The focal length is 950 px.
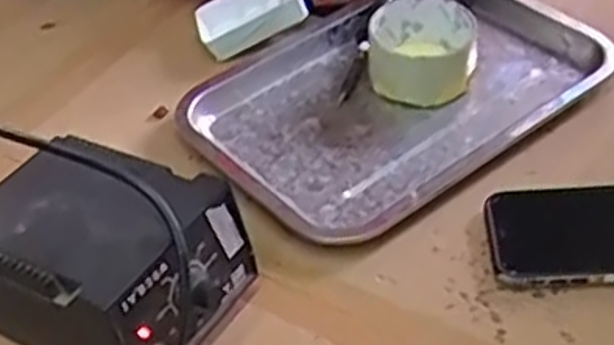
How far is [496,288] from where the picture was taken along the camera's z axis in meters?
0.592

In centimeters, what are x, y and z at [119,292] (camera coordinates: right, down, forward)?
(-9.9, 6.3, 50.0)

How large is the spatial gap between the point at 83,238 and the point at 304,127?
0.236 m

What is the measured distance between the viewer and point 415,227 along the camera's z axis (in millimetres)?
642

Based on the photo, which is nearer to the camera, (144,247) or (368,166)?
(144,247)

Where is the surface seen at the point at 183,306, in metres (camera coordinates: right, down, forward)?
(-0.070, 0.076, 0.541)

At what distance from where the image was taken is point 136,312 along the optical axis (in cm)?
52.5

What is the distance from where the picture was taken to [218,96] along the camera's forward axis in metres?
0.735

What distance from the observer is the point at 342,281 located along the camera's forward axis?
0.607 meters

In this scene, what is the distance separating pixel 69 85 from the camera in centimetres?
80.2

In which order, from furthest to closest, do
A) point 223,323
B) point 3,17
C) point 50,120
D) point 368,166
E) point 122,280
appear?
1. point 3,17
2. point 50,120
3. point 368,166
4. point 223,323
5. point 122,280

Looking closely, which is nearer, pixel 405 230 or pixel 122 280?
pixel 122 280

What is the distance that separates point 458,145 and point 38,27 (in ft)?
1.340

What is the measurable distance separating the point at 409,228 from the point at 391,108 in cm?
12.3

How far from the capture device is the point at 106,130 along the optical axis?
76.2 cm

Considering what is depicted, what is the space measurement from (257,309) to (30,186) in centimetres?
15.8

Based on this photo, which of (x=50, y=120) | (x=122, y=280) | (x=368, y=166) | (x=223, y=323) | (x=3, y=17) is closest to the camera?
(x=122, y=280)

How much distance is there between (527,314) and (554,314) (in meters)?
0.016

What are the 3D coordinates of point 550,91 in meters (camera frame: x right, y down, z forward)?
(0.182, -0.060, 0.709)

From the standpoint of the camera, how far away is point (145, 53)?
0.795 m

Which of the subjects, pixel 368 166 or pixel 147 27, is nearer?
pixel 368 166

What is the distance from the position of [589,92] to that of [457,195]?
153mm

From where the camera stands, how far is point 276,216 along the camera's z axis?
64.2 centimetres
